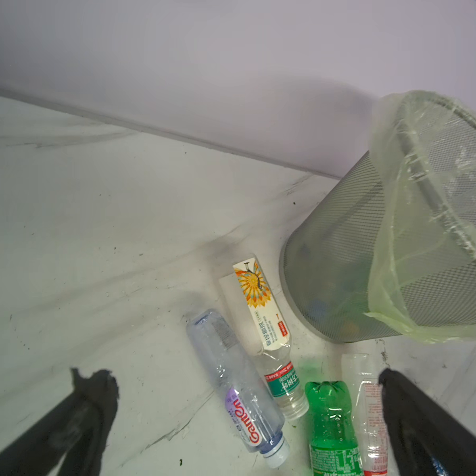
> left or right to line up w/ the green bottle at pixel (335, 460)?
right
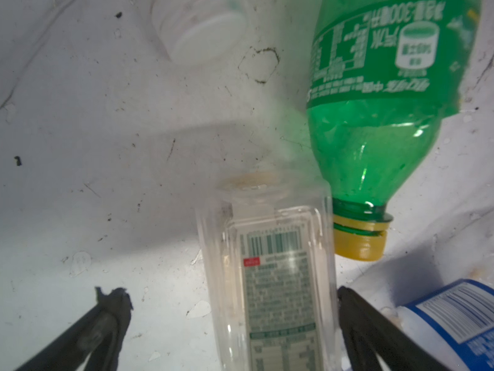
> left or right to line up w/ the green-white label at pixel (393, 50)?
right
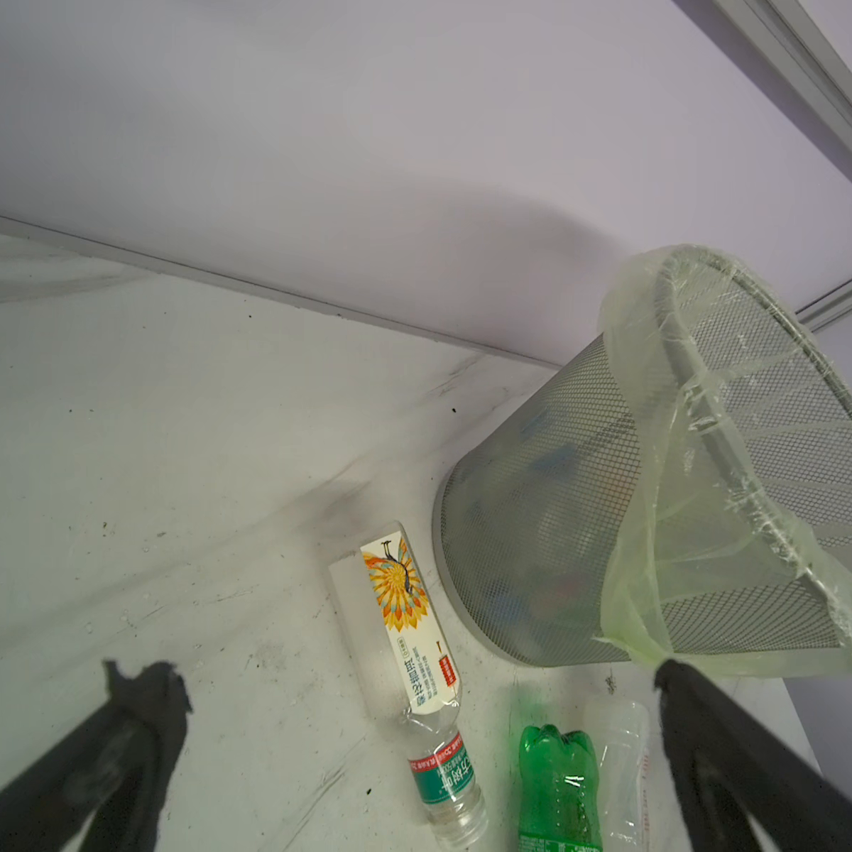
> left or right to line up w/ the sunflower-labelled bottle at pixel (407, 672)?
left
